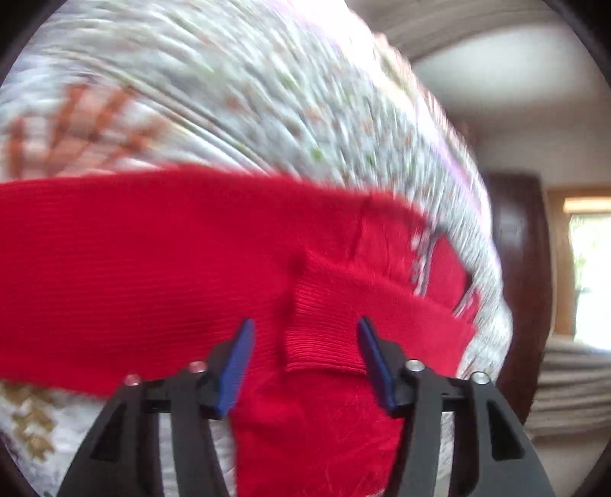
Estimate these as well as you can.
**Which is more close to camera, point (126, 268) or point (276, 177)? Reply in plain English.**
That's point (126, 268).

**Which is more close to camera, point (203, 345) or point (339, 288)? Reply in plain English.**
That's point (203, 345).

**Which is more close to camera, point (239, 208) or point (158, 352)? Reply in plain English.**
That's point (158, 352).

